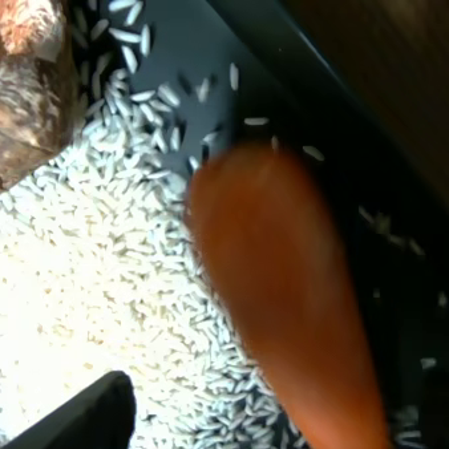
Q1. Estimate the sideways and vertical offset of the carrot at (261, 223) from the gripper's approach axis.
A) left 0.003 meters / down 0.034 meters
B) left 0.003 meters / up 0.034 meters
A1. B

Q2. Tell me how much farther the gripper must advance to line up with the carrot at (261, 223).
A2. 0.015 meters

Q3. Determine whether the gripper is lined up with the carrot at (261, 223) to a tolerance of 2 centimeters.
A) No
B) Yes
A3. A

